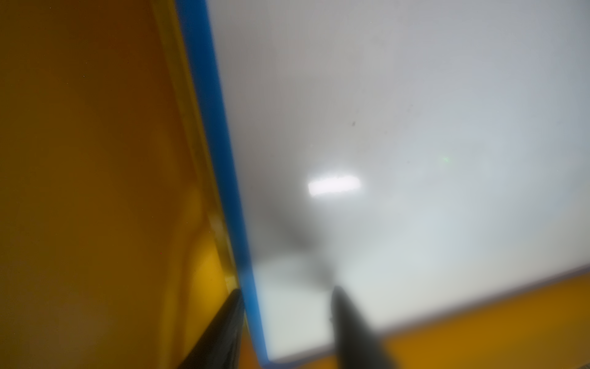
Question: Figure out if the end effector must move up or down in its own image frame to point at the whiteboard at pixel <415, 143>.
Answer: Shift up.

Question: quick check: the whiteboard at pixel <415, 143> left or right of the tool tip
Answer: Easy: right.

